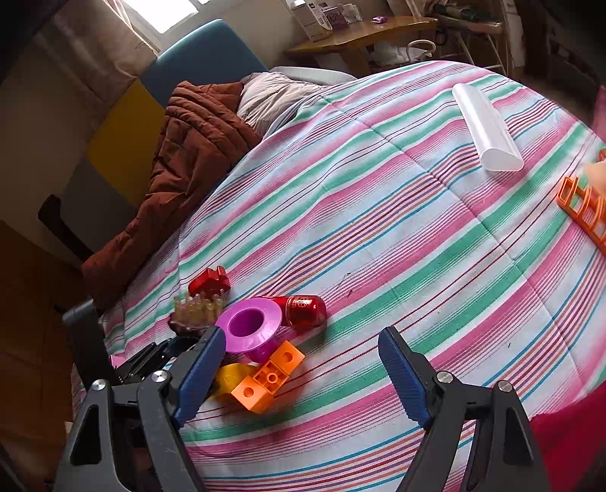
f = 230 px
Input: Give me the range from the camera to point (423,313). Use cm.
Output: ~14.8 cm
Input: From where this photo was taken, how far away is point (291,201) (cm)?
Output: ~25.8 cm
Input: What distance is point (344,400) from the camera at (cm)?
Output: ~14.7 cm
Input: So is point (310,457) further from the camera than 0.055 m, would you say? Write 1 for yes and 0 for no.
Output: 1
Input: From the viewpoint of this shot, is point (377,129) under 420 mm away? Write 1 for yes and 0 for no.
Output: 1
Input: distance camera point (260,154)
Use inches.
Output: ~12.6 in
